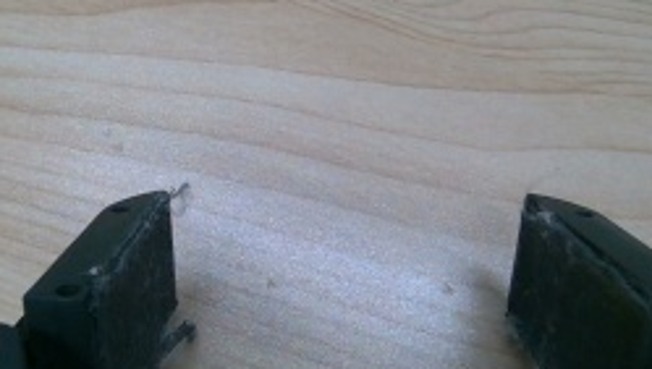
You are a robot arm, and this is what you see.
[INFO] the surface at (535, 273) distance from viewpoint: 0.09 m
[INFO] front-most of the surface at (517, 92), the surface at (326, 331): the surface at (326, 331)
[INFO] the surface at (438, 231) camera distance: 0.11 m
[INFO] distance from camera to the surface at (425, 74): 0.14 m
[INFO] camera-to-surface at (650, 111) distance: 0.13 m
[INFO] sensor-to-surface at (74, 43) distance: 0.14 m
